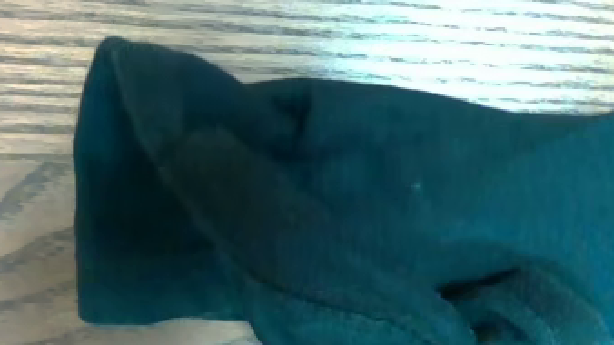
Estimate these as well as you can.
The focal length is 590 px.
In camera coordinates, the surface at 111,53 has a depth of 152 millimeters.
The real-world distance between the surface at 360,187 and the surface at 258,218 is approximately 28 millimeters.
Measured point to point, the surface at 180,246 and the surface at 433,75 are 80 millimeters apart.
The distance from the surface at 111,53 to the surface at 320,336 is 87 millimeters.
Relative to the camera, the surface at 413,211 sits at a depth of 158 millimeters.
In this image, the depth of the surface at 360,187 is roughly 157 millimeters.
